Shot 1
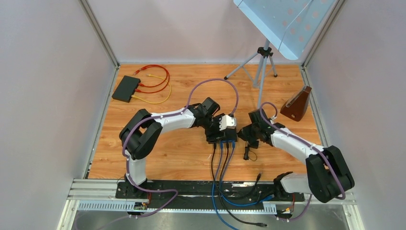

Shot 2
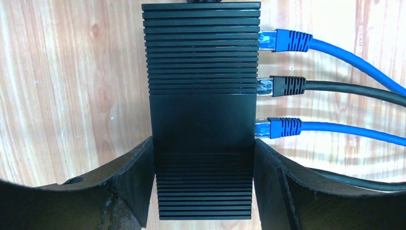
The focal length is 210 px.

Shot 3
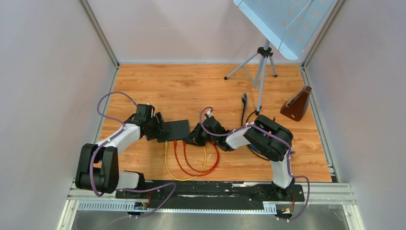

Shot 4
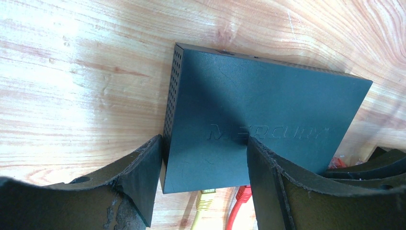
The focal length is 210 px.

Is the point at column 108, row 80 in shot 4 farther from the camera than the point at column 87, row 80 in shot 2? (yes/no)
No.
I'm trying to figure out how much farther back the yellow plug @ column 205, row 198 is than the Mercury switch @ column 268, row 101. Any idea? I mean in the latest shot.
Roughly 1.4 inches.
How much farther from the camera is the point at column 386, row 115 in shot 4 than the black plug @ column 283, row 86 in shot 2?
4.2 inches.
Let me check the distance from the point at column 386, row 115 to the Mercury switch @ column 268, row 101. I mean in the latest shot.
Roughly 7.9 inches.
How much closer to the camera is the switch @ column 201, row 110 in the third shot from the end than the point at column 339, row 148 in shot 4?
4.4 inches.
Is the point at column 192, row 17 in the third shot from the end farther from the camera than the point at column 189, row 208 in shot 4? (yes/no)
No.
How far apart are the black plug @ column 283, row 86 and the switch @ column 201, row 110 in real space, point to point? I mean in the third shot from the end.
Roughly 2.2 inches.
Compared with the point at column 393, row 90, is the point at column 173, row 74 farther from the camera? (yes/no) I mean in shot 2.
No.
